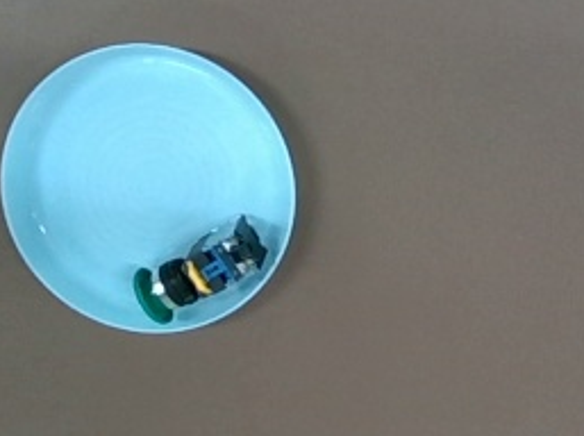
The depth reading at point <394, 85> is 53.5 cm.
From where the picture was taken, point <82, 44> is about 55.3 cm away.
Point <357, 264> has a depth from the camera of 57.0 cm.
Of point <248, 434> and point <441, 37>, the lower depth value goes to point <441, 37>.
